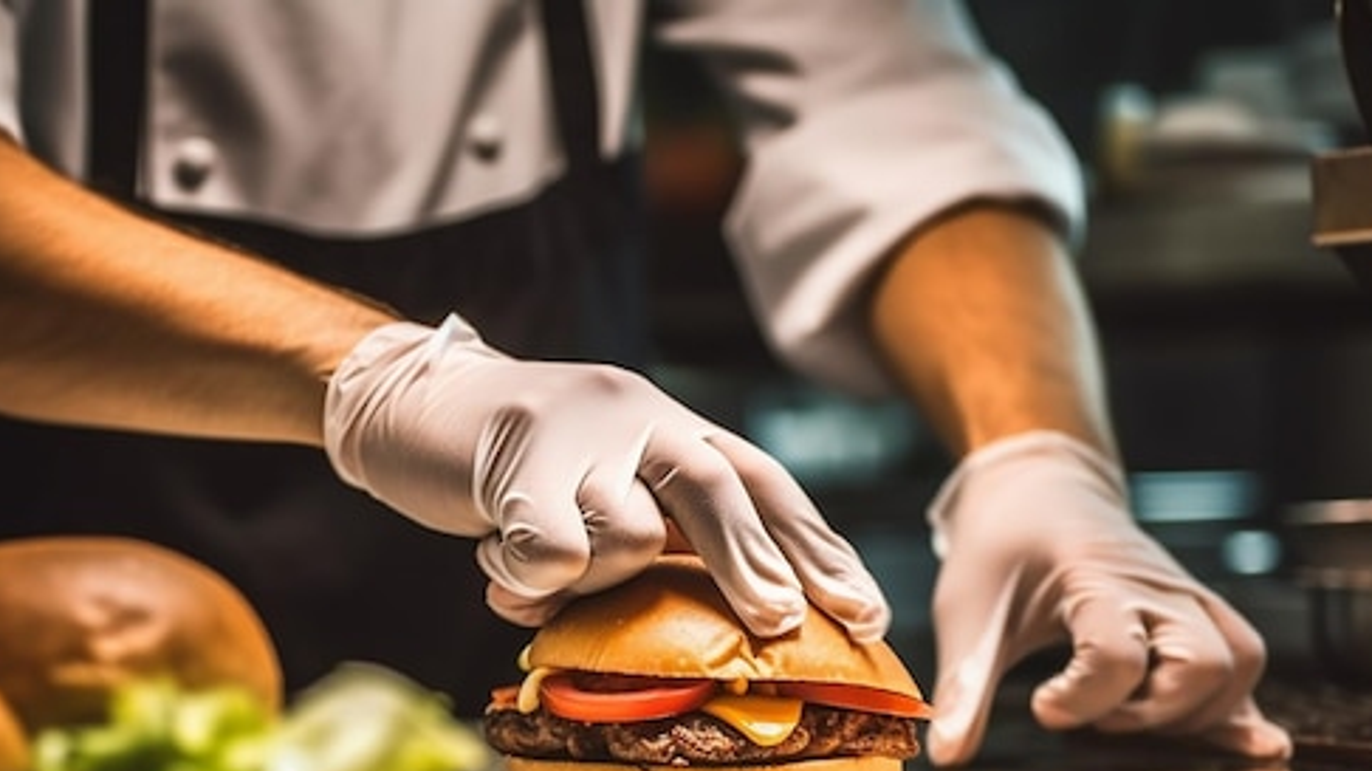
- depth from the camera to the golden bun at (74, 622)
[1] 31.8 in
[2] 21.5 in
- [1]
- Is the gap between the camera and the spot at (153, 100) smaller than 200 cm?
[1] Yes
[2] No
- [1]
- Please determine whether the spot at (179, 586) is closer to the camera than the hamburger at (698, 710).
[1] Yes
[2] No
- [1]
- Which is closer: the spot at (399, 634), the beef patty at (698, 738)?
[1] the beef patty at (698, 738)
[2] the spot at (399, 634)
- [1]
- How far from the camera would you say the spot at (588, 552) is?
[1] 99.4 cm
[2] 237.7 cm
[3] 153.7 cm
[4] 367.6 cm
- [1]
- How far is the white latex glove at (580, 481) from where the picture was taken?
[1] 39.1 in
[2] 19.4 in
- [1]
